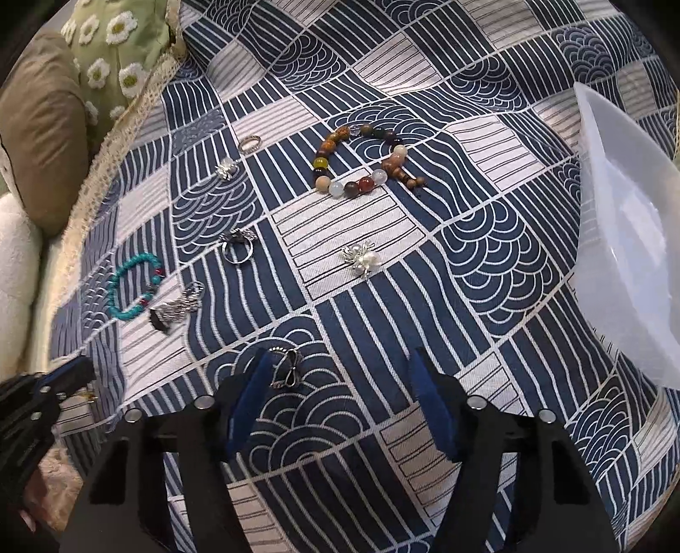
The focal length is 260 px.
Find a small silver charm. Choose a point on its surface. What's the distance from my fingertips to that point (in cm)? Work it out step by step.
Where the fingertips would meet: pixel (340, 355), depth ≈ 12.9 cm
Small silver charm: pixel (360, 256), depth ≈ 14.5 cm
Forward = object depth - fingertip depth = 14.5 - 12.9 = 1.6 cm
Right of the fingertips ≈ 1.1 cm
Down from the fingertips ≈ -5.1 cm
Distance = sqrt(forward^2 + right^2 + down^2) = sqrt(1.6^2 + 1.1^2 + (-5.1)^2) = 5.5 cm
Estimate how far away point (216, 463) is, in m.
0.052
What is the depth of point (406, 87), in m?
0.210
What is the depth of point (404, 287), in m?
0.136
